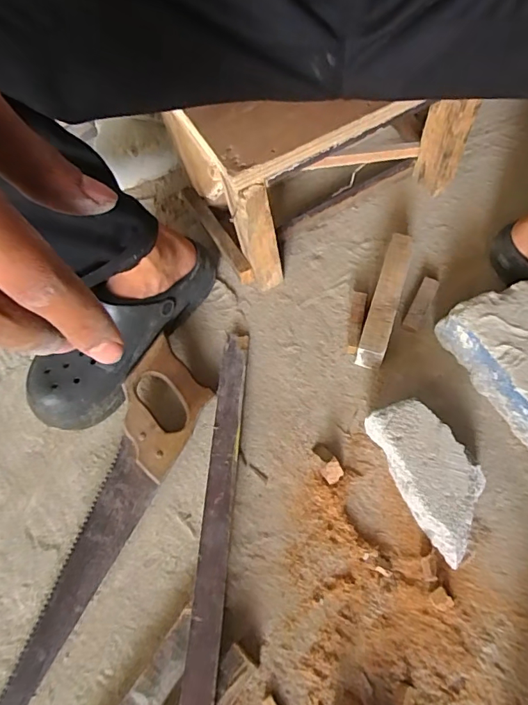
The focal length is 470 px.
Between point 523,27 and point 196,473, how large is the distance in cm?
51.2

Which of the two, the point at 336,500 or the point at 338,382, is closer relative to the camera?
the point at 336,500

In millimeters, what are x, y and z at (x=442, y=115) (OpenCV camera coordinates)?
(221, -292, 535)

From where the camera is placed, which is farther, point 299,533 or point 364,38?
point 299,533

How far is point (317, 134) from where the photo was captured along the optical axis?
17.13 inches

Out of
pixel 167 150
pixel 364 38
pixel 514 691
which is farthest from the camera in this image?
pixel 167 150

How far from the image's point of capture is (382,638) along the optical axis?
0.471m

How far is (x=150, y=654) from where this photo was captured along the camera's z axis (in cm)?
49.1

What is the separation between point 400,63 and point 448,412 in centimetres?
36.8

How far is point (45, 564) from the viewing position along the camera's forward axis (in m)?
0.538

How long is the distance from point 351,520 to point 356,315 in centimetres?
23.3

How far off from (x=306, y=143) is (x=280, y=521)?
39.1 centimetres

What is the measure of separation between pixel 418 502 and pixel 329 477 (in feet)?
0.335

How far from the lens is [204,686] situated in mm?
446

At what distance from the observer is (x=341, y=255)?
0.630m

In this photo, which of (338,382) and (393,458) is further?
(338,382)

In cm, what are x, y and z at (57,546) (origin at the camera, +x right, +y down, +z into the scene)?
(-21.6, 20.3, 54.3)

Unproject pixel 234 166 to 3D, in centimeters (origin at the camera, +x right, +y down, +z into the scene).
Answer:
(-2.6, -17.6, 43.1)

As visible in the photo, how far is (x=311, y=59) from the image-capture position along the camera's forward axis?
0.368m

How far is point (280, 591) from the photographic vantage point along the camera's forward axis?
1.628 feet

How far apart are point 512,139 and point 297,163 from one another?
0.435m

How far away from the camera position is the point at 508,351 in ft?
1.580

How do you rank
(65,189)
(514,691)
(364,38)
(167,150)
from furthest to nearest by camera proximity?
(167,150) > (514,691) > (364,38) > (65,189)
